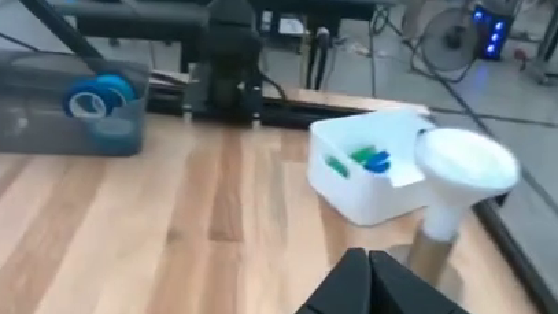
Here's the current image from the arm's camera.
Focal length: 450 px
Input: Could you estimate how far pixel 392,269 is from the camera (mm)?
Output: Around 87 millimetres.
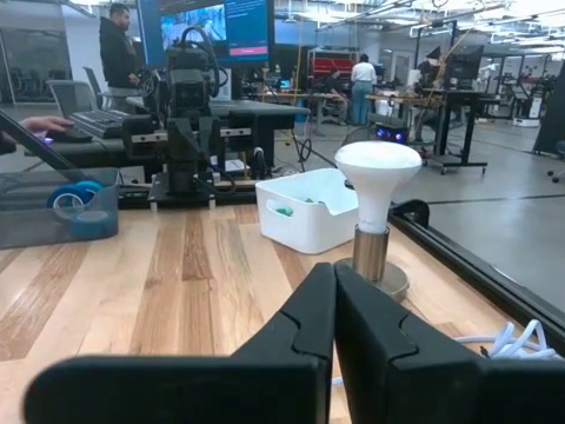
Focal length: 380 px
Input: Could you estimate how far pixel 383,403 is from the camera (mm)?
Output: Around 61 millimetres.
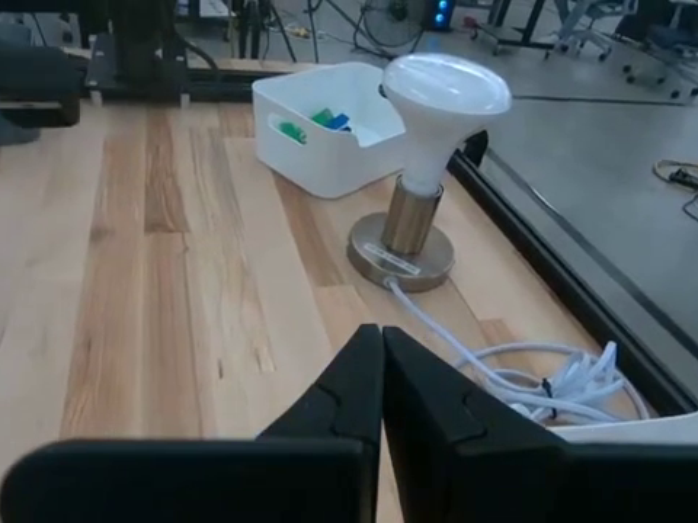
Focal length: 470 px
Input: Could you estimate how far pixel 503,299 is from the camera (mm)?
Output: Around 423 millimetres.
